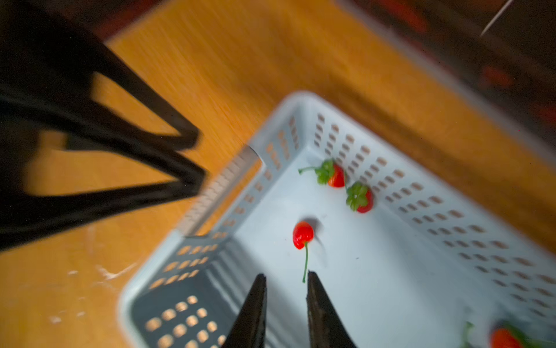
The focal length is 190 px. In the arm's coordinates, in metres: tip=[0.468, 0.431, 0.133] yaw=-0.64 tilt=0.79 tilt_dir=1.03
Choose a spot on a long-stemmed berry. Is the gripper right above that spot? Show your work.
Long-stemmed berry: at (303, 235)
Spot straight below the gripper: (280, 284)
Error right in the image: about 0.014 m
Error up in the image: about 0.025 m
Image right, in the arm's axes = (cos(yaw), sin(yaw)) = (cos(-0.64), sin(-0.64)) = (0.802, -0.597)
Image up, in the arm's axes = (-sin(yaw), cos(yaw)) = (0.597, 0.802)
Move = error right * image right + error up * image up = 0.014 * (0.802, -0.597) + 0.025 * (0.597, 0.802) = (0.026, 0.012) m
Goal = tip + move = (0.468, 0.431) + (0.026, 0.012) = (0.494, 0.443) m
Distance to move = sqrt(0.026^2 + 0.012^2) = 0.029 m
Lined up (within 0.02 m)? 0.029 >= 0.02, so no
